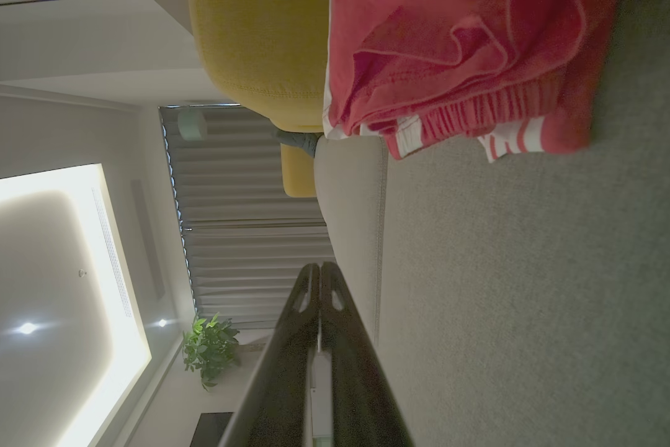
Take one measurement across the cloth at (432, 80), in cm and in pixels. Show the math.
Physical size ≈ 14.2 cm
Edges: (326, 80), (597, 80)
Size in the image = 597 − 326 = 271 px
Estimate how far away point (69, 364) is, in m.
2.42
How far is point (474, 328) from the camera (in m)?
0.20
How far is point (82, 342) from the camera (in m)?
2.60
